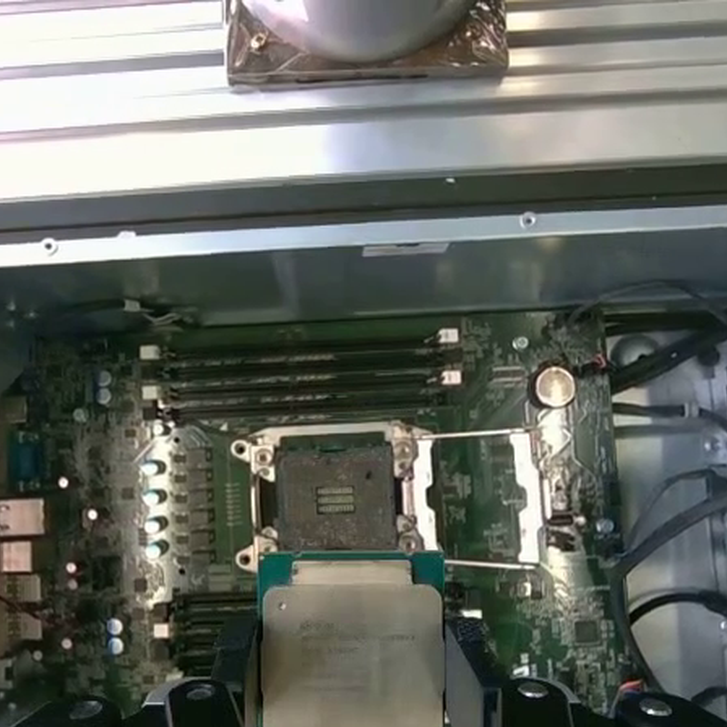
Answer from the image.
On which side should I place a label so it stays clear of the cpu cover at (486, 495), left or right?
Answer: left
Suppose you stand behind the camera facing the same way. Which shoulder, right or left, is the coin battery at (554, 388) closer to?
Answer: right
